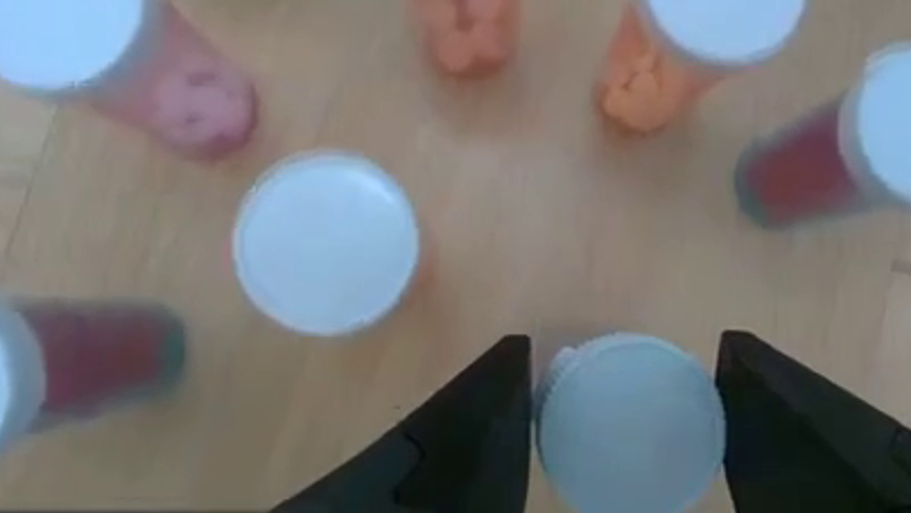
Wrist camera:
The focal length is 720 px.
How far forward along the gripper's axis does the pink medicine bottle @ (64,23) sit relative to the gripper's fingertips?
approximately 0.6 in
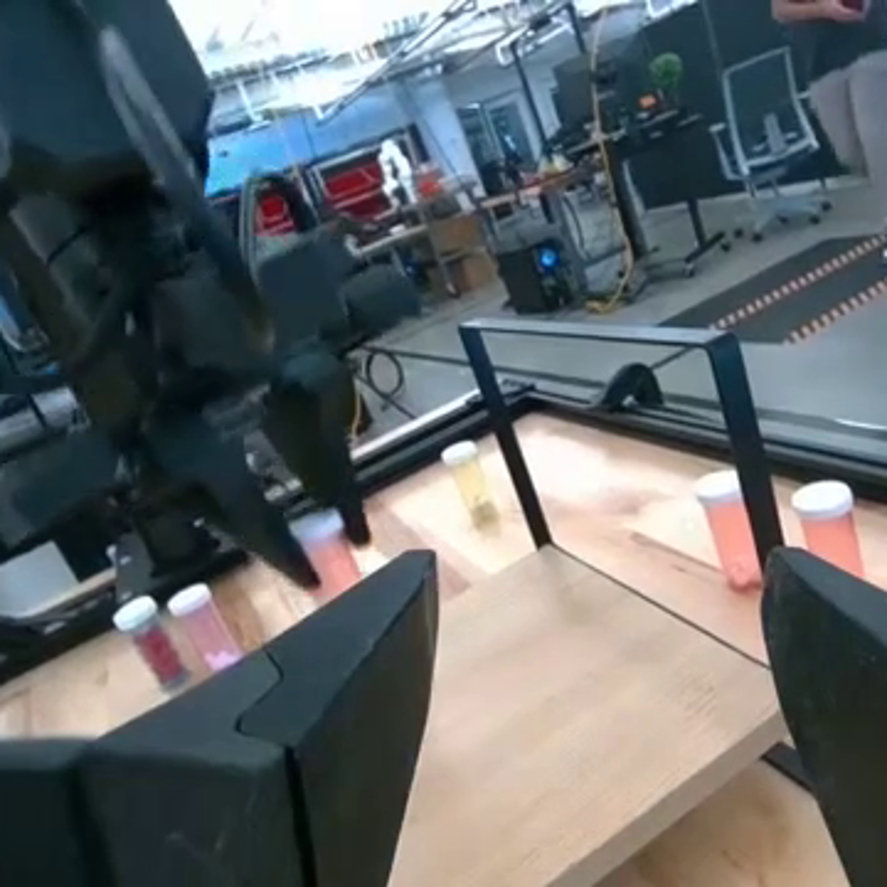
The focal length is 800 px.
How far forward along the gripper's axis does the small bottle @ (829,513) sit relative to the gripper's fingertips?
approximately 8.3 in
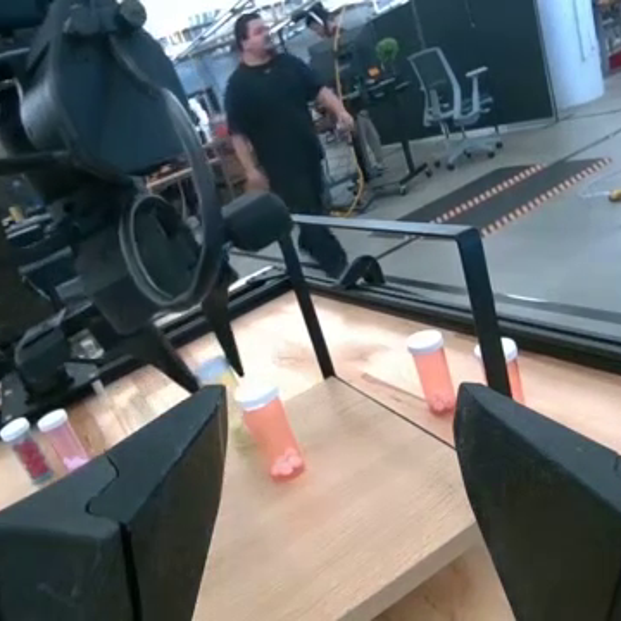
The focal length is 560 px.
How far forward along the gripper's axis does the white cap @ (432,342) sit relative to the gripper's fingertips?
approximately 9.8 in
